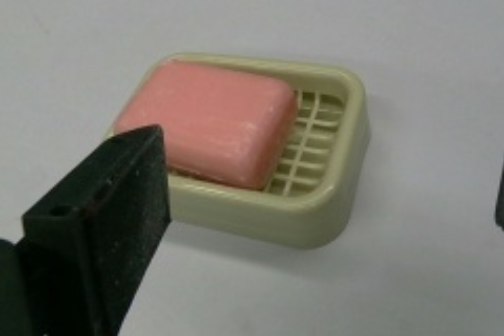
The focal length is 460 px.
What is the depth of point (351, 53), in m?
0.281
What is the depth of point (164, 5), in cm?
34.5
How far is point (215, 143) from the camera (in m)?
0.197
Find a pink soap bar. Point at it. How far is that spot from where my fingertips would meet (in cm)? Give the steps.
Where the fingertips would meet: pixel (331, 162), depth ≈ 11.2 cm
Pink soap bar: pixel (208, 122), depth ≈ 20.3 cm
Ahead = object depth − fingertip depth = 20.3 − 11.2 = 9.1 cm
Right of the fingertips ≈ -4.7 cm
Down from the fingertips ≈ -1.2 cm
Straight-line distance = √(ahead² + right² + down²) = √(9.1² + (-4.7)² + (-1.2)²) = 10.3 cm
